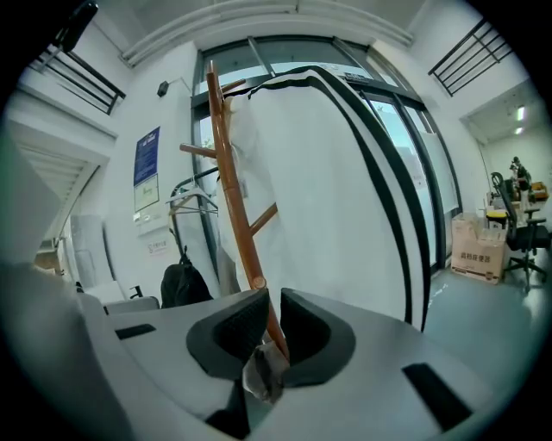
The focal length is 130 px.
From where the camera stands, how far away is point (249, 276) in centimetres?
23.9

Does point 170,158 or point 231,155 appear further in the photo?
point 170,158

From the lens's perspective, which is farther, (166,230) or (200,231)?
(200,231)

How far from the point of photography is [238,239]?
0.238 m

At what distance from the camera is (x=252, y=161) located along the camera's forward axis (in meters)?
0.247

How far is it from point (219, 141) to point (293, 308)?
306 mm

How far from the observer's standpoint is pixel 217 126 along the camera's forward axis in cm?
23.3

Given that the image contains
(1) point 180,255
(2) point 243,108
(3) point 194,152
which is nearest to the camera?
(2) point 243,108

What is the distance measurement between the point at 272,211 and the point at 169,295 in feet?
2.599

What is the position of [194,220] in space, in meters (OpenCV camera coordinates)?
(-0.614, -0.035, 0.890)

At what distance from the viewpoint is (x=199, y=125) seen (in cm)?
108.8

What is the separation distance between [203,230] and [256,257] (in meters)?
0.916

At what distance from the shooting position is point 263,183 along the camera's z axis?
0.257 m

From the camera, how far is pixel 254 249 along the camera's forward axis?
242 millimetres

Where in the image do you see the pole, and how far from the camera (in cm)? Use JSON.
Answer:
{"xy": [228, 164], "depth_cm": 23.5}

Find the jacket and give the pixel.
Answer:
[319, 190]

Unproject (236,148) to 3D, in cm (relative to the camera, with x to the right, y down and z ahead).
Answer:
(-8.2, -16.0, 24.5)

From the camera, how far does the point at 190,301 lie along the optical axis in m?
0.520

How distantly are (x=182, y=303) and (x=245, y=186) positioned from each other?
65.6 cm
